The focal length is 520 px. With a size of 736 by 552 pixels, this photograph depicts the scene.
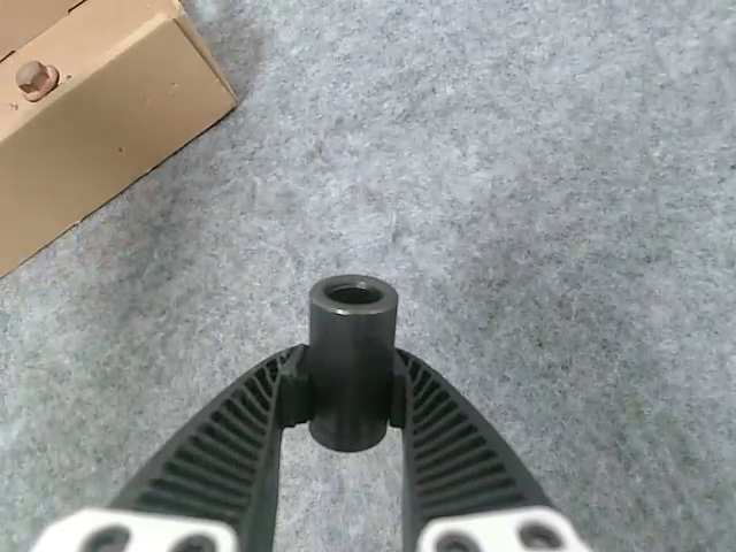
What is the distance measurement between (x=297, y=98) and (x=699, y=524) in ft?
0.900

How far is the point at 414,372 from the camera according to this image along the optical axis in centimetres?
12.5

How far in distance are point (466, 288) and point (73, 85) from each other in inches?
8.19

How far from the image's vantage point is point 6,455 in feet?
0.862

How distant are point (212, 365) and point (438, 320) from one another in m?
0.112

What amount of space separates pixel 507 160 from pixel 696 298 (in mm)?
101

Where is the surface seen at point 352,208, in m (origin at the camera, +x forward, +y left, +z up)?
(0.263, 0.014, 0.034)

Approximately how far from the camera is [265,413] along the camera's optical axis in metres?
0.106

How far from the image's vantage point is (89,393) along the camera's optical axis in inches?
10.37

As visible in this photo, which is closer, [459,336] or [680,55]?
[459,336]

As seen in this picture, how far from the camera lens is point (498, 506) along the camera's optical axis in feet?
0.270

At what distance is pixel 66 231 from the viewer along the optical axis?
12.15 inches

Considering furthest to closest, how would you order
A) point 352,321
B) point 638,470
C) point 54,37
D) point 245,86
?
point 54,37 → point 245,86 → point 638,470 → point 352,321

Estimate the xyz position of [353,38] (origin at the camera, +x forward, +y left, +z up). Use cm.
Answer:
(30.4, 1.5, 13.9)

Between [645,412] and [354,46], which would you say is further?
[354,46]

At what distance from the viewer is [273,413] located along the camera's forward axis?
0.348 feet

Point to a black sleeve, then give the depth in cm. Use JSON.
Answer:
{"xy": [352, 358], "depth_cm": 11.8}

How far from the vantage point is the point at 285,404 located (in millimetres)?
117
